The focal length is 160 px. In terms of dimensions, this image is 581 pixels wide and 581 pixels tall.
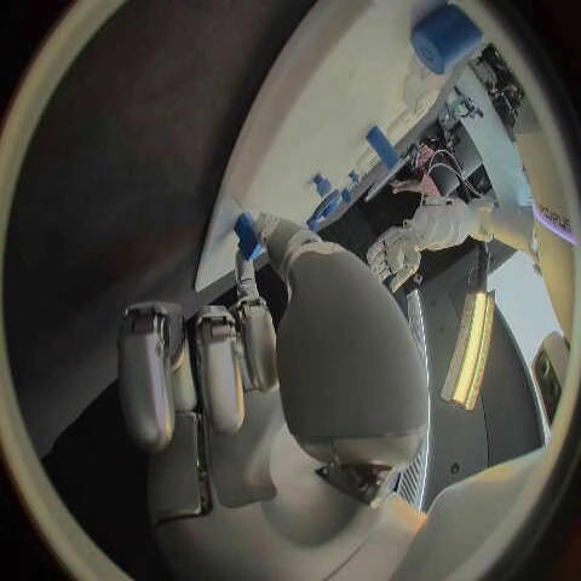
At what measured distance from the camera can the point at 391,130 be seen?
0.163 m

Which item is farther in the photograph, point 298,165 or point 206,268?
point 206,268

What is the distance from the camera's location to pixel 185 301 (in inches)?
6.84

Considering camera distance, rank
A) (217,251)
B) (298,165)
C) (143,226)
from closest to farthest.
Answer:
1. (143,226)
2. (298,165)
3. (217,251)

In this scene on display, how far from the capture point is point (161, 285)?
0.109 meters

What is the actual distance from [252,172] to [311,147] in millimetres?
41

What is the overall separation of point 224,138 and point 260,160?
0.065 feet

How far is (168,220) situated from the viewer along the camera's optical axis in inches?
2.85

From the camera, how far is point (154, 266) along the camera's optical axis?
0.087m

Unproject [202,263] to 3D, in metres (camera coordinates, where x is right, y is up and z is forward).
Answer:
(-0.072, 0.019, 0.131)

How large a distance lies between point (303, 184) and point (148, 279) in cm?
13.1

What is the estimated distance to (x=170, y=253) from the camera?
9.2 centimetres

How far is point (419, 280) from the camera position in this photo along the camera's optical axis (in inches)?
91.39

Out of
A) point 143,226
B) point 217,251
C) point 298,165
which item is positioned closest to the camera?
point 143,226

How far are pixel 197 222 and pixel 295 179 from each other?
0.072m

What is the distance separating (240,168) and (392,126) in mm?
242

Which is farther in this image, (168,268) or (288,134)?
(168,268)

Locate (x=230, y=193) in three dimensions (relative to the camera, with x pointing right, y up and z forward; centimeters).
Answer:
(-3.2, 4.6, 8.6)

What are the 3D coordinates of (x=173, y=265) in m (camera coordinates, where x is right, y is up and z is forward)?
(-0.084, 0.015, 0.105)

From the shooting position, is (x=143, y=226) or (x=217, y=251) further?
(x=217, y=251)

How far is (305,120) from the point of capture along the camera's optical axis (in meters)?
0.062

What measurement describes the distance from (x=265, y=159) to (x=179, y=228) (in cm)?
6.0

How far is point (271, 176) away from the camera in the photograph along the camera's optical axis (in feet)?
0.275
